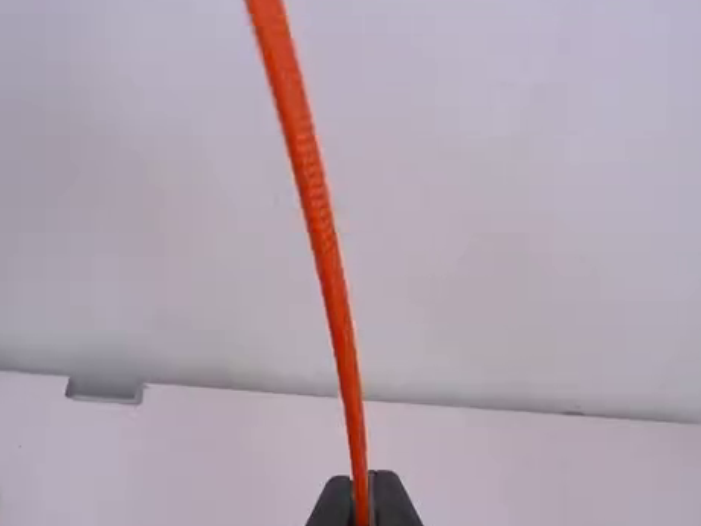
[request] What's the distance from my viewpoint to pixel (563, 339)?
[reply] 70.5 cm
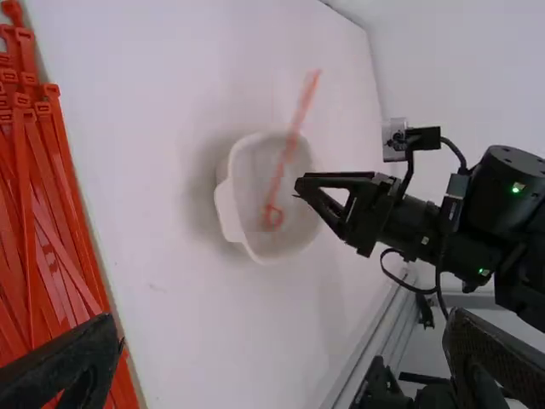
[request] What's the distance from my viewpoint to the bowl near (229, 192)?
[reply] 32.1 cm
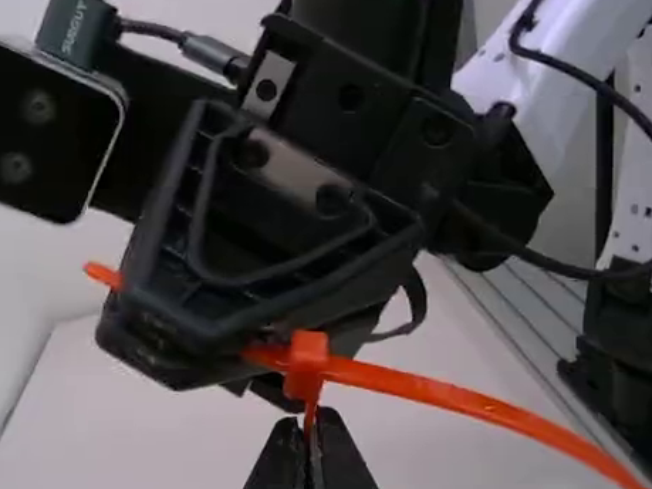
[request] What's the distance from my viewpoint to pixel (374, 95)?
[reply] 15.0 cm
